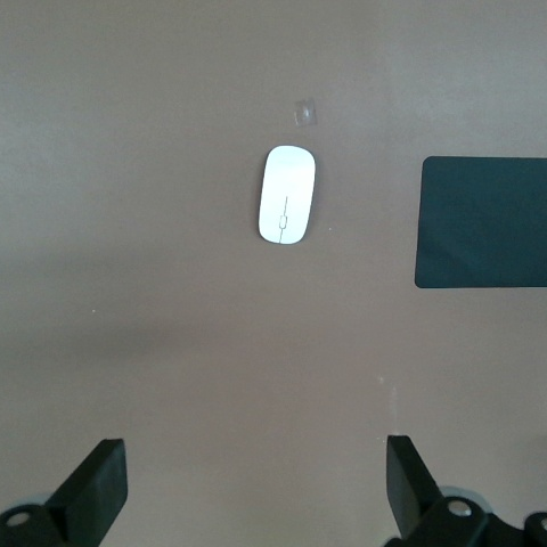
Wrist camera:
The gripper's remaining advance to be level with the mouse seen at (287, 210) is 36 cm.
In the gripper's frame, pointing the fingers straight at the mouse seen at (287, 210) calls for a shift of 1 cm right and 11 cm up.
